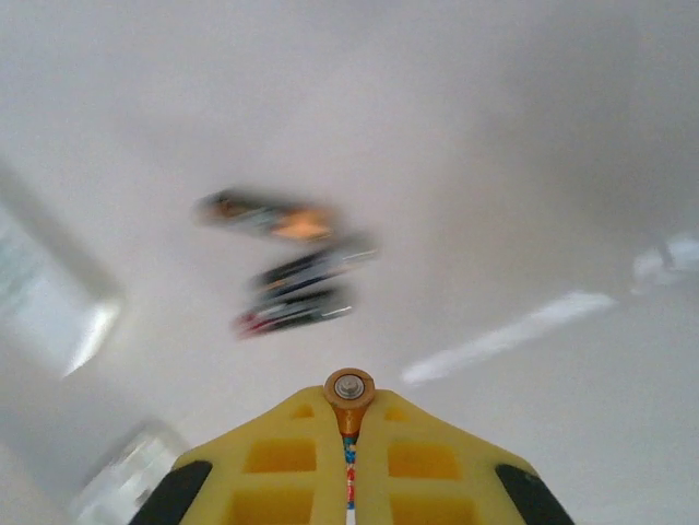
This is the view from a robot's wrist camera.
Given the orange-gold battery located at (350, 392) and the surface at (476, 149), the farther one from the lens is the surface at (476, 149).
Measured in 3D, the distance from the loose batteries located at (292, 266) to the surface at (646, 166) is 10.2 cm.
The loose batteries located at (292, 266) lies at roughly 14.6 cm from the camera.
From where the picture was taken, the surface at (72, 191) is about 18.3 cm away.
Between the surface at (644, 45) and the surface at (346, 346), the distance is 11.7 cm.
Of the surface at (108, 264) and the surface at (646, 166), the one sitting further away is the surface at (108, 264).
